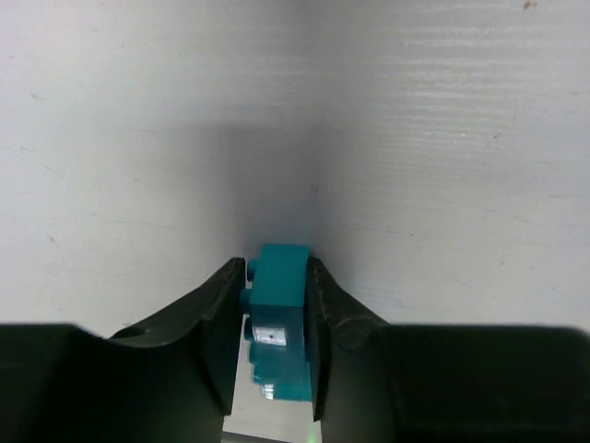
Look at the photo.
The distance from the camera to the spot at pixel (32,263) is 18 centimetres.
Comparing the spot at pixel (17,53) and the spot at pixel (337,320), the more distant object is the spot at pixel (17,53).
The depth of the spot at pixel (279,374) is 15 centimetres.
